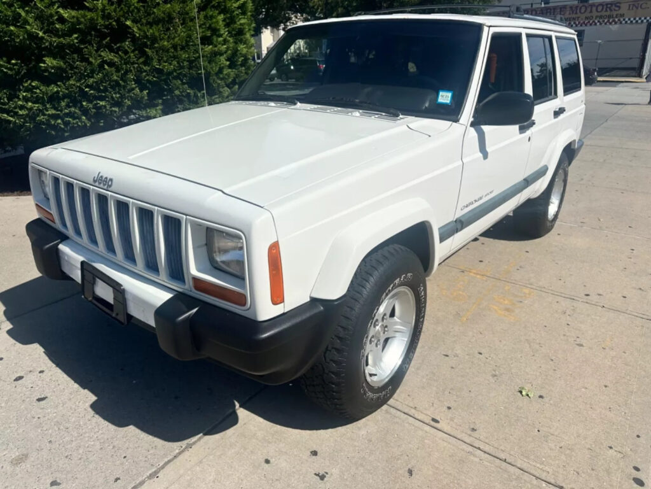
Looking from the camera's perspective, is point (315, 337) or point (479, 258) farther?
point (479, 258)

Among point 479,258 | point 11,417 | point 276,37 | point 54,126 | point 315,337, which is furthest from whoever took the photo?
point 276,37

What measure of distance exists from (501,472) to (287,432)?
1.03m

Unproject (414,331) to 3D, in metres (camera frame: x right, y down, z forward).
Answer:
(0.50, 0.49, 3.04)

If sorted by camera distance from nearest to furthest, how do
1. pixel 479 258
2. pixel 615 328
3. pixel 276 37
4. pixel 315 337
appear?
pixel 315 337
pixel 615 328
pixel 479 258
pixel 276 37

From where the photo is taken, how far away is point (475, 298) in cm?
407

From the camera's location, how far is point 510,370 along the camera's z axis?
125 inches

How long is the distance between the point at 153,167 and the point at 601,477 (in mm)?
2469

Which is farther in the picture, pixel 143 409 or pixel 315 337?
pixel 143 409

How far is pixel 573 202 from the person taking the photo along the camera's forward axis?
6500 millimetres

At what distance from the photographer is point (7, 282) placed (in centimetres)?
414

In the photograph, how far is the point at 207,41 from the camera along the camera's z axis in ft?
22.1

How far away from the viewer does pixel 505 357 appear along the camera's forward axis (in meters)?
3.32

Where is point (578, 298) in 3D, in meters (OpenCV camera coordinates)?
(1.91, 0.41, 4.07)

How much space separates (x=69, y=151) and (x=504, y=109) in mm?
2420

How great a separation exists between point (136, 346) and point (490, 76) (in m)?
2.82

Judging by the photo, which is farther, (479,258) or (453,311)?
(479,258)

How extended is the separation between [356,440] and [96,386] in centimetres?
147

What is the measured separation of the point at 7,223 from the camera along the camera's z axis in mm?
5336

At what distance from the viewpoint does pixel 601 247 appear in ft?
16.7

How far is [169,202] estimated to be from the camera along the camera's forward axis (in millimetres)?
2201

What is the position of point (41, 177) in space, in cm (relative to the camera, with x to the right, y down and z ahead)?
(-163, -39, 309)

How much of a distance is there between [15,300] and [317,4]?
13114 millimetres
